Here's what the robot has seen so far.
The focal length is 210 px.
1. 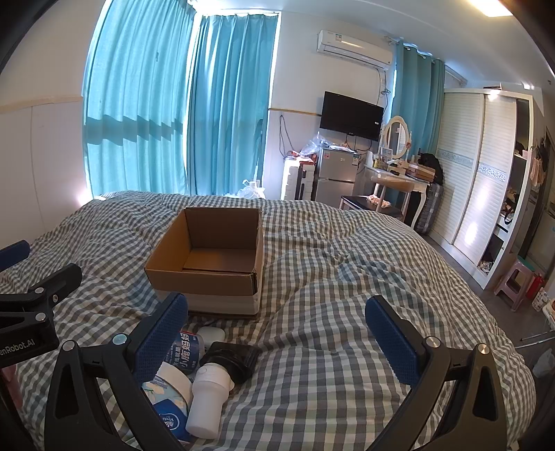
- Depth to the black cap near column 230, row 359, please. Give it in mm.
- 230 mm.
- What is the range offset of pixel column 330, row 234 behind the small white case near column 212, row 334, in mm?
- 332 mm.
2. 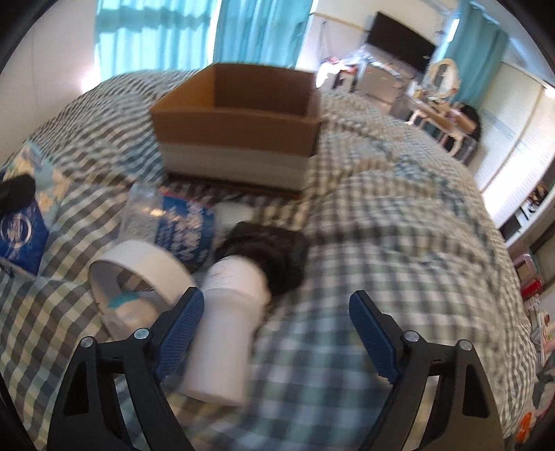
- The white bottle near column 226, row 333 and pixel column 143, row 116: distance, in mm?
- 398 mm.
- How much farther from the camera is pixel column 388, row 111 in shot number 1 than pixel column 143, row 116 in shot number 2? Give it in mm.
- 1749 mm.
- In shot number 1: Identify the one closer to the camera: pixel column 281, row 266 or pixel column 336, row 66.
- Pixel column 281, row 266.
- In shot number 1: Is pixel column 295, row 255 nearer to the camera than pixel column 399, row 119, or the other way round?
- Pixel column 295, row 255.
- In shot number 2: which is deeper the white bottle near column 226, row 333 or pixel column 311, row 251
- Pixel column 311, row 251.
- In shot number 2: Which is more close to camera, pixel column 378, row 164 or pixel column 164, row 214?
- Pixel column 164, row 214.
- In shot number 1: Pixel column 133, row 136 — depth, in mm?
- 1150 mm.
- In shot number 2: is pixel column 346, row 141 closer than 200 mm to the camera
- Nope.
